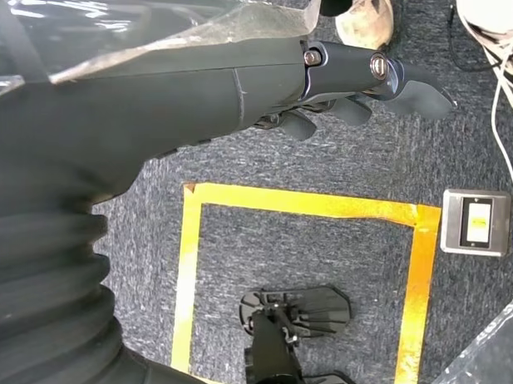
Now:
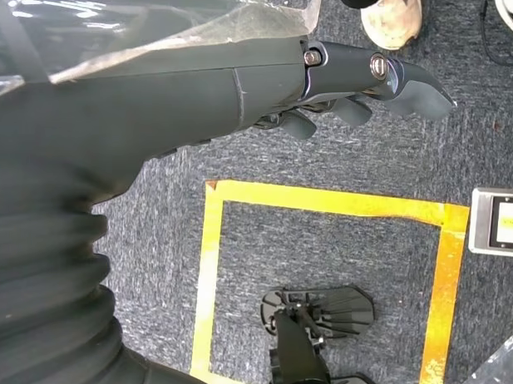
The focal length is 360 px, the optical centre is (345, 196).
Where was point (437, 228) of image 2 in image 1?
[410, 229]
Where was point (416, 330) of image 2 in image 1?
[392, 328]
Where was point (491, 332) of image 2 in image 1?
[463, 328]
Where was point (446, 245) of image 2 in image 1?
[419, 245]
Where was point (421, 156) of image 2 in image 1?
[394, 159]
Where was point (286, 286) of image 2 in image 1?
[264, 287]
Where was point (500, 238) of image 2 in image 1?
[470, 238]
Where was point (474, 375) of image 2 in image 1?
[447, 370]
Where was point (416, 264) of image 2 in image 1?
[391, 264]
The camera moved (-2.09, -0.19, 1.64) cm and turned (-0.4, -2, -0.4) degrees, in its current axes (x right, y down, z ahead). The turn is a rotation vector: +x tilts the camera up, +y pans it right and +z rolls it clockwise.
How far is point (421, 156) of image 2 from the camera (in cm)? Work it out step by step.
Match in image 1: (394, 159)
Lens distortion: small
Without the rotation = (394, 159) rotated by (0.4, 2, 0.4) degrees = (407, 157)
Shift in x = 407 - 421 = -14 px
Pixels from centre = 407 - 345 = 62 px
Depth = (focal length · move right - pixels from centre · move ahead) / shift = (360 · (-2.09) - 62 · 1.64) / (-14) = (-752.4 - 101.68) / (-14) = -854.08 / (-14) = 61.0 cm
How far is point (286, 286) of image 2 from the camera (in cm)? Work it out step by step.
Match in image 1: (264, 287)
Lens distortion: small
Without the rotation = (264, 287) rotated by (0.4, 2, 0.4) degrees = (277, 283)
Shift in x = 277 - 286 = -9 px, too small to triangulate
Depth ≈ 69.3 cm
